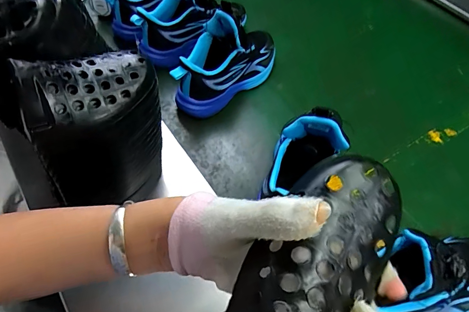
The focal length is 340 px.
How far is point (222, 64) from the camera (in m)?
0.57
